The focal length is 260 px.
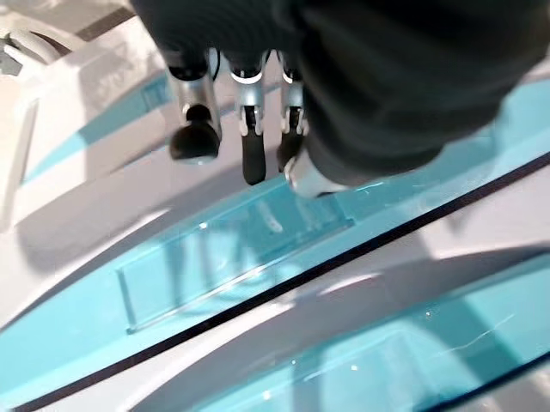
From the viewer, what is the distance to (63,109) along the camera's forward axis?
1.488 ft

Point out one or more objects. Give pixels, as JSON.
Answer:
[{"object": "clear label holder", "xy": [233, 249]}]
